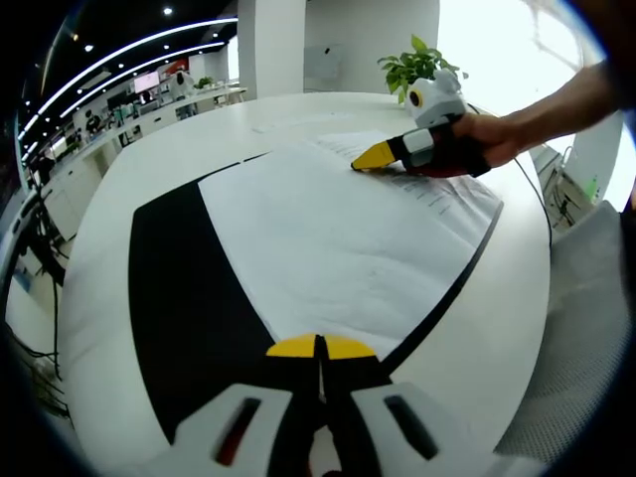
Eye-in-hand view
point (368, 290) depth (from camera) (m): 0.14
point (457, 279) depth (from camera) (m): 0.15
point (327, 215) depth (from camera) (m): 0.20
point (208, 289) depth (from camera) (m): 0.14
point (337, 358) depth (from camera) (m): 0.08
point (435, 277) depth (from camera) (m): 0.15
